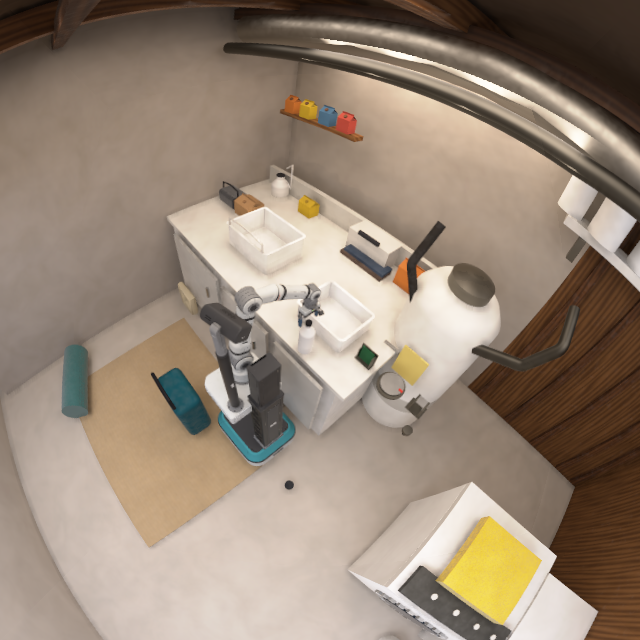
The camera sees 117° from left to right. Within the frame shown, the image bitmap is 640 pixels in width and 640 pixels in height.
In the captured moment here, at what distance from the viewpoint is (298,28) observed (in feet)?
4.276

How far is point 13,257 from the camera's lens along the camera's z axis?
156.9cm

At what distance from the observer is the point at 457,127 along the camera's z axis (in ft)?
5.708

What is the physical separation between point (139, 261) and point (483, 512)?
10.994 ft

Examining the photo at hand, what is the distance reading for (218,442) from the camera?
227.3 cm

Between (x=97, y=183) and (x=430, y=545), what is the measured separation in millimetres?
3217

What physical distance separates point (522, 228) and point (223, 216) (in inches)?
95.78

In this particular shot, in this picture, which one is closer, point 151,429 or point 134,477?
point 134,477

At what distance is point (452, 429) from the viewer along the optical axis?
8.524ft

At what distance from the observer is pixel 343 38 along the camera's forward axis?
1.193 metres

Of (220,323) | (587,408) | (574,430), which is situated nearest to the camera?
(220,323)

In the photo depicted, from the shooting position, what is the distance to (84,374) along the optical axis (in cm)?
226.0

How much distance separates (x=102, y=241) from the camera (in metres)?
2.190

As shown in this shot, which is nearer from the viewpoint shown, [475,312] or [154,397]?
[475,312]

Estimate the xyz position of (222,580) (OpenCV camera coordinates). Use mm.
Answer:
(-695, 1857, 1611)

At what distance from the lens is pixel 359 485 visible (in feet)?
7.273

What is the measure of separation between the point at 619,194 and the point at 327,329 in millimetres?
1593

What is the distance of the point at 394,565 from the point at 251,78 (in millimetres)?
3665

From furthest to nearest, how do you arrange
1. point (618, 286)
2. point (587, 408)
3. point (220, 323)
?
point (587, 408) > point (618, 286) > point (220, 323)

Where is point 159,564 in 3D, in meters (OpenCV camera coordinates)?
(-1.176, 1.792, 1.584)

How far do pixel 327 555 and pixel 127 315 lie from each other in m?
2.946

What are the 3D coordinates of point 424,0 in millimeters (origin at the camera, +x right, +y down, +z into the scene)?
(344, -1051, 600)

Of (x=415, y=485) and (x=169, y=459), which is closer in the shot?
(x=169, y=459)
